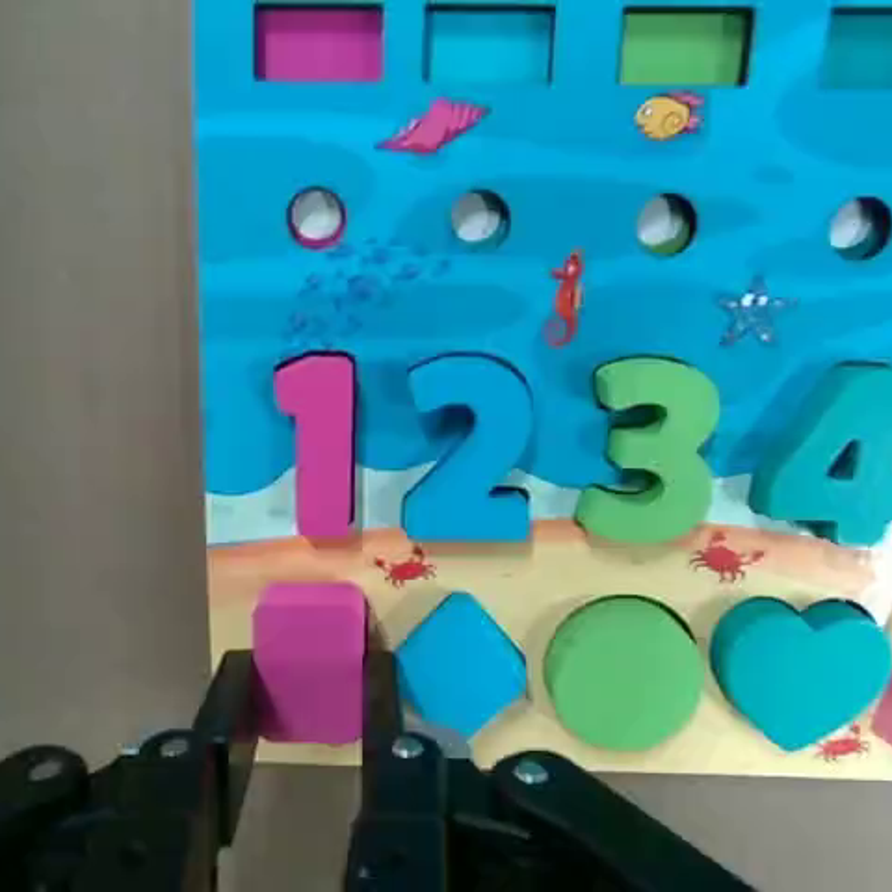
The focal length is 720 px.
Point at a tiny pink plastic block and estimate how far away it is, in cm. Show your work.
Pixel: (307, 623)
Edge pixels: (310, 582), (310, 742)
Size in the image = 742 - 582 = 160 px
Physical size ≈ 3.3 cm
Depth = focal length * physical size / size in the image = 720 * 3.3 / 160 = 14.8 cm
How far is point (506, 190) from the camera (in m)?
0.143
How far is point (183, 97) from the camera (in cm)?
14.6
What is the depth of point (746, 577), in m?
0.159
